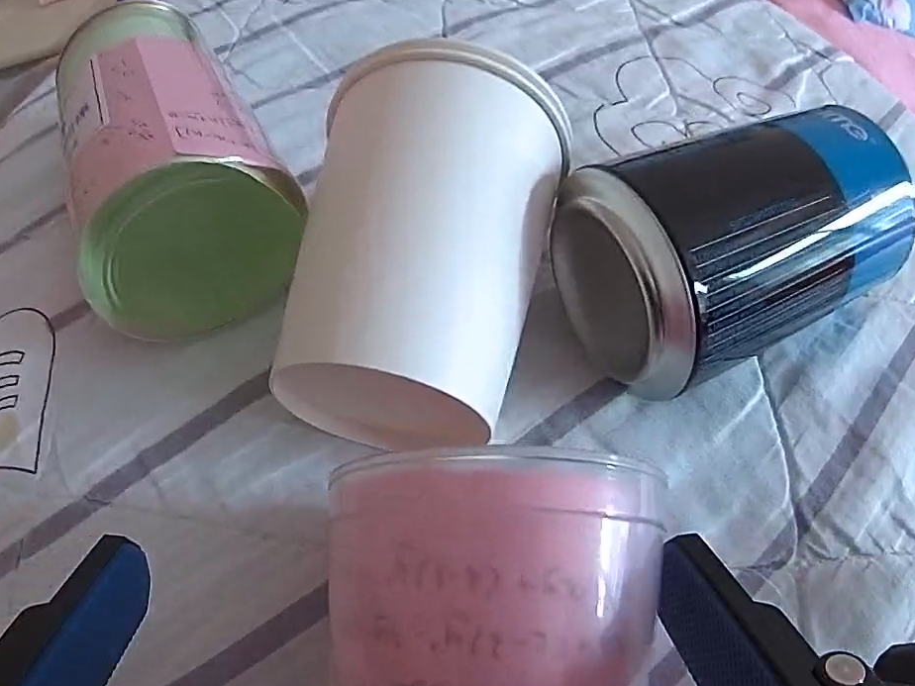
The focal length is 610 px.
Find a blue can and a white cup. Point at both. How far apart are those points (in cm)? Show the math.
Blue can: at (748, 258), depth ≈ 12.4 cm
White cup: at (421, 239), depth ≈ 12.9 cm
Gap across the image ≈ 7.7 cm
Depth gap = 12.9 - 12.4 = 0.5 cm
Distance = sqrt(gap across the image^2 + depth gap^2) = sqrt(7.7^2 + 0.5^2) = 7.7 cm
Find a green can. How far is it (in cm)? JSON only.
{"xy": [173, 189], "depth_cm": 13.8}
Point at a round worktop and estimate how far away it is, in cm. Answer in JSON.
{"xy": [857, 427], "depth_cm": 14.9}
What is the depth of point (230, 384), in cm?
17.1
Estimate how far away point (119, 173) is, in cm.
13.4
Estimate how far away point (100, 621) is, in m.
0.087
